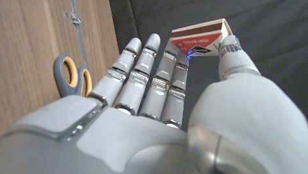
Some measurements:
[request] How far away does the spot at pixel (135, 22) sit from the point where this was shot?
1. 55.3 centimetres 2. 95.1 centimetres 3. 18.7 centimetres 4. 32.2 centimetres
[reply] 1. 55.3 centimetres
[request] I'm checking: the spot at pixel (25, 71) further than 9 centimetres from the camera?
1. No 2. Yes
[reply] 2. Yes
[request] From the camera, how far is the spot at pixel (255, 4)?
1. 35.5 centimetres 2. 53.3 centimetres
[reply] 2. 53.3 centimetres
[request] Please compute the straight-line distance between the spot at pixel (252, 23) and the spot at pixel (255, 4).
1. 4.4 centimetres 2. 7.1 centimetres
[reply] 2. 7.1 centimetres
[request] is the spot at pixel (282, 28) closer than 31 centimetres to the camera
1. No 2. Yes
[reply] 1. No
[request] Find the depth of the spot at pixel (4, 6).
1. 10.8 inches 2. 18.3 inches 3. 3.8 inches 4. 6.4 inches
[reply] 4. 6.4 inches
